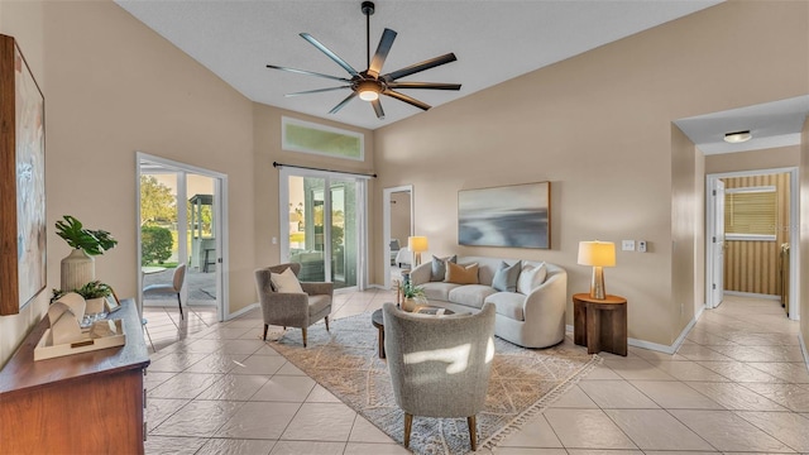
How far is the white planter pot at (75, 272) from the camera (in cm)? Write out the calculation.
Endpoints: (74, 248), (73, 290)
Actual size ≈ 26.6 cm
Size in the image = √((74 - 73)² + (290 - 248)²) = 42 px
Focal length ≈ 340 px
Depth = focal length × actual size / size in the image = 340 × 26.6 / 42 = 215.3 cm
